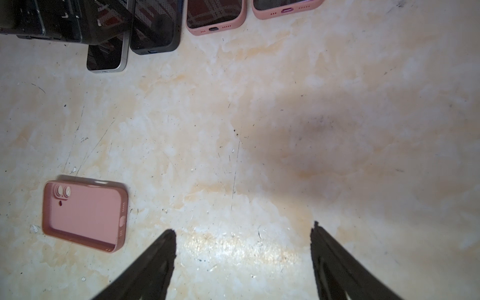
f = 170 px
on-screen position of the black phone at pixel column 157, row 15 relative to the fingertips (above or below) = above
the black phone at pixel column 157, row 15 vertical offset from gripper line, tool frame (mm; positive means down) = -132
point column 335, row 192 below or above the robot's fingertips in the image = above
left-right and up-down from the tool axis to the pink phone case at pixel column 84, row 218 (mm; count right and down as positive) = [-221, 102]
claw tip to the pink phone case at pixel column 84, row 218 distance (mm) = 267
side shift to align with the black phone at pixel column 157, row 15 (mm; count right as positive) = -107
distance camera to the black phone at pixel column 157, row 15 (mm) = 215
